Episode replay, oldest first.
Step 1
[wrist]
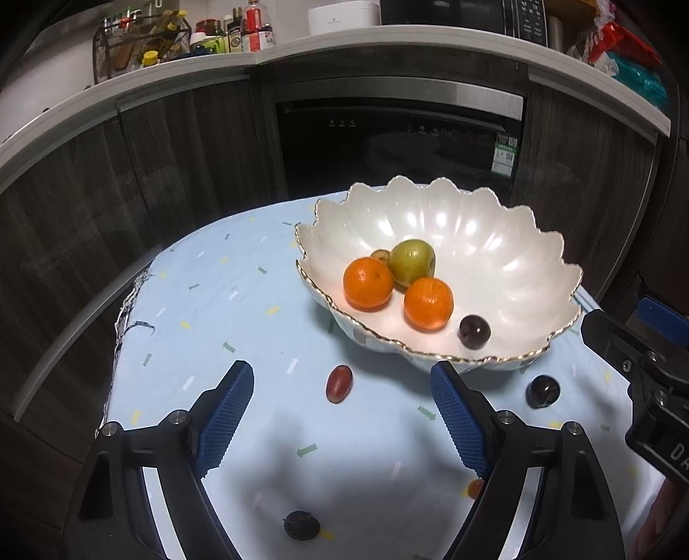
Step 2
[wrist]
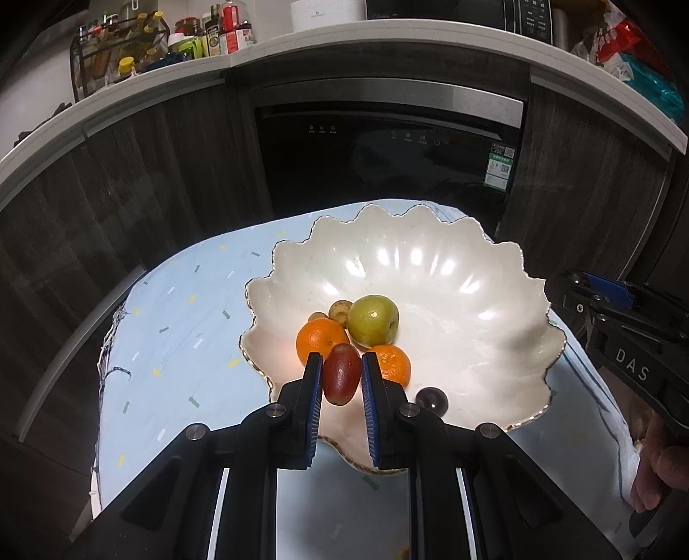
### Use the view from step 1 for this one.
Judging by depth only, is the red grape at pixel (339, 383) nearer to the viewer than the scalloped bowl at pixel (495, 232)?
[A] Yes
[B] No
[A]

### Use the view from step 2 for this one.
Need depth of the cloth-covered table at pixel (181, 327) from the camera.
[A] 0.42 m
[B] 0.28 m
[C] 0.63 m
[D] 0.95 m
[B]

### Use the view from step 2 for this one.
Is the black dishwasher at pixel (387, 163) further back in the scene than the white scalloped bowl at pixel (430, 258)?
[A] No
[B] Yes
[B]

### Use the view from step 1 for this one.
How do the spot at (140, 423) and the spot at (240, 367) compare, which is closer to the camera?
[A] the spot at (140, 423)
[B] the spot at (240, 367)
[B]

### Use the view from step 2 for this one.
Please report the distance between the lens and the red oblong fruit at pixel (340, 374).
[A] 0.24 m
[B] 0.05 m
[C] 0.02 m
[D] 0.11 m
[D]

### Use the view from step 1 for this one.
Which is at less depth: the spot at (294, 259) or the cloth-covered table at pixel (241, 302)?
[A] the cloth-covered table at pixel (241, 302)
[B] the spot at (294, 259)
[A]

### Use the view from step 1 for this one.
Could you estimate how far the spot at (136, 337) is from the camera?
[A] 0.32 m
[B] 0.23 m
[B]

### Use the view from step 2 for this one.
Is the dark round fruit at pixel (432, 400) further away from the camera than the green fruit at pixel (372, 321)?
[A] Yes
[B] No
[B]

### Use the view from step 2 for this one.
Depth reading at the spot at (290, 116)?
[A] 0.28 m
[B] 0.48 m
[B]

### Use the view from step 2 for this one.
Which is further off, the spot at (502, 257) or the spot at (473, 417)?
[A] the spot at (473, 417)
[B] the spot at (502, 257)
[B]

